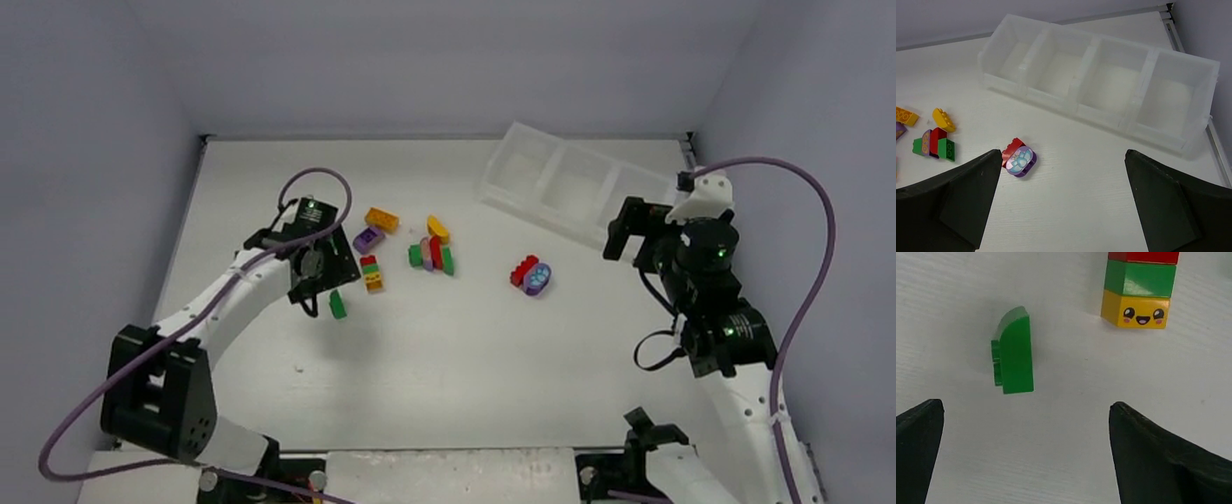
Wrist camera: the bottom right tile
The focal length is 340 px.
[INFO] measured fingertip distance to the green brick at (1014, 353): 2 inches
